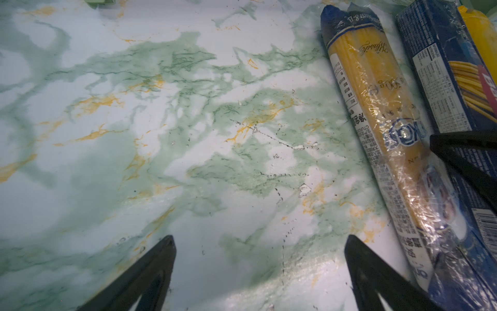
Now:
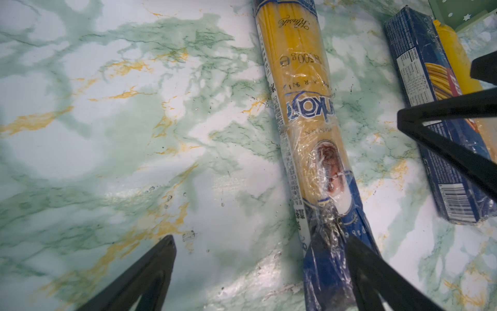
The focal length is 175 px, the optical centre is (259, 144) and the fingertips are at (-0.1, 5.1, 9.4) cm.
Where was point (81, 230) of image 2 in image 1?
[43, 294]
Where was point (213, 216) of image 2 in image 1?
[193, 267]
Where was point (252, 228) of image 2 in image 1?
[239, 278]
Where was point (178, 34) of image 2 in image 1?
[153, 59]
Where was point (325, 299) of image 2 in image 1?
out of view
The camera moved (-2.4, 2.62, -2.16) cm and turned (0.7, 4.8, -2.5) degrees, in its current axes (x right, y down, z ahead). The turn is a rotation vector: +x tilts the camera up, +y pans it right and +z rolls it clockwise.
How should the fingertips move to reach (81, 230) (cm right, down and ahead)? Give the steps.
Match in image 1: (43, 294)
Lens distortion: small
With the camera's turn undone = (43, 294) rotated by (-0.7, -4.8, 2.5) degrees = (-9, 305)
Shift in x = -9 − 81 = -90 px
Pixels from centre = -9 − 259 = -268 px
Depth = (focal length × move right − pixels from centre × move ahead) ÷ shift = (175 × (-2.4) − (-268) × (-2.16)) ÷ (-90) = (-420 − 578.88) ÷ (-90) = -998.88 ÷ (-90) = 11.1 cm
Right of the camera ≈ -11.4 cm
Down from the camera ≈ 5.1 cm
From the fingertips = (right, down, depth) − fingertips = (-11.4, 5.1, 11.1) − (-0.1, 5.1, 9.4) = (-11.3, 0.0, 1.7) cm
Would the fingertips close on that exact spot? no
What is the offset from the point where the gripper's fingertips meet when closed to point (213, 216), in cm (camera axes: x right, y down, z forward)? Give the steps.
Match in image 1: (193, 267)
Lens distortion: small
With the camera's turn undone = (193, 267) rotated by (-0.7, -4.8, 2.5) degrees = (169, 272)
Shift in y = 272 − 216 = 56 px
Pixels from centre = 272 − 144 = 128 px
Depth = (focal length × move down − pixels from centre × move ahead) ÷ shift = (175 × 2.62 − 128 × (-2.16)) ÷ 56 = (458.5 − (-276.48)) ÷ 56 = 734.98 ÷ 56 = 13.1 cm
Right of the camera ≈ -3.4 cm
Down from the camera ≈ 5.1 cm
From the fingertips = (right, down, depth) − fingertips = (-3.4, 5.1, 13.1) − (-0.1, 5.1, 9.4) = (-3.3, 0.0, 3.7) cm
Would the fingertips close on that exact spot? no
